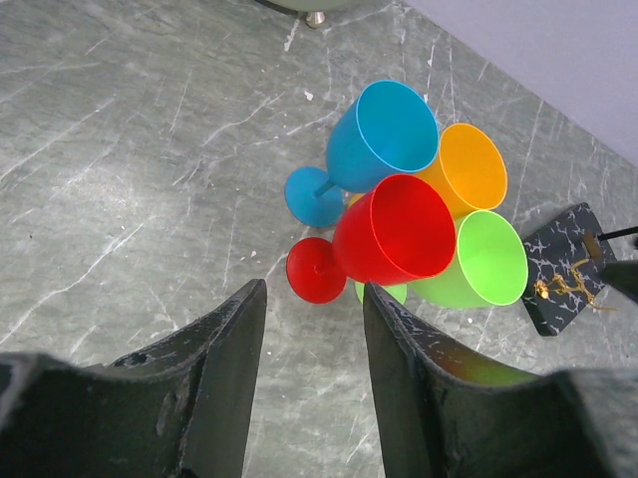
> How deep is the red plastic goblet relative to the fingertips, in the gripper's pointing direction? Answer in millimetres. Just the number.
154
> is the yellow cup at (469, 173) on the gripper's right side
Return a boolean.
true
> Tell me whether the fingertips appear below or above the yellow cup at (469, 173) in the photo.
below
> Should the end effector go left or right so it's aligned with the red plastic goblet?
right
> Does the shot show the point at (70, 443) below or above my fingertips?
below
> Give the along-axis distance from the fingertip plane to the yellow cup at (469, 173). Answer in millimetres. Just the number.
225
